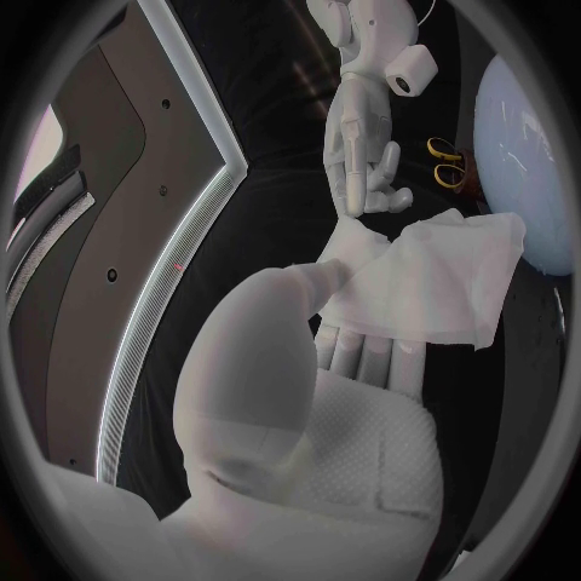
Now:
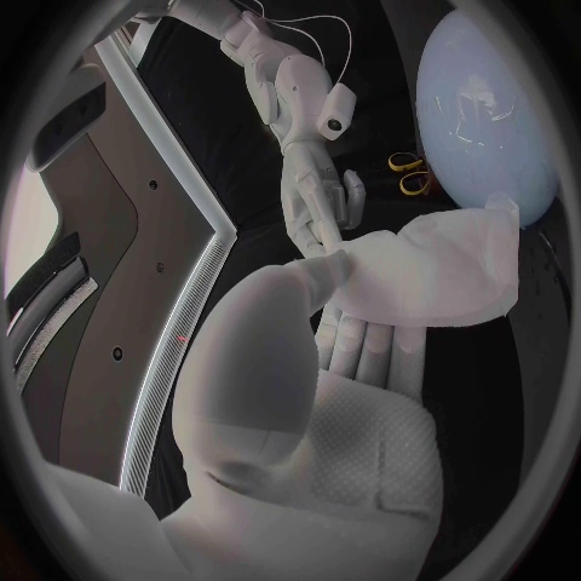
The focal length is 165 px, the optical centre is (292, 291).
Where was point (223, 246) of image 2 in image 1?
[231, 180]
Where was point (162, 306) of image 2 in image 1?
[161, 231]
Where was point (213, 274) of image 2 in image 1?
[218, 206]
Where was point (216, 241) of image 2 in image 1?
[224, 173]
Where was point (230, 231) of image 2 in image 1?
[241, 166]
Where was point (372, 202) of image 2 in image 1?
[394, 178]
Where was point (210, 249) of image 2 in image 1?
[217, 180]
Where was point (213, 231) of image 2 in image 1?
[223, 163]
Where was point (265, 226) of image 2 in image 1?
[279, 169]
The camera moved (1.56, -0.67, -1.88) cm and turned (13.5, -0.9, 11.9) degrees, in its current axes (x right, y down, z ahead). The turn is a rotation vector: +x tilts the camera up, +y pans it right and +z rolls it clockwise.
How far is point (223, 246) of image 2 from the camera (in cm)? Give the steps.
Same point in image 1: (231, 180)
Lens distortion: too large to triangulate
Estimated depth ≈ 147.4 cm
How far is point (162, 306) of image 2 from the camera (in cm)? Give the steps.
Same point in image 1: (161, 231)
Lens distortion: too large to triangulate
Estimated depth ≈ 99.0 cm
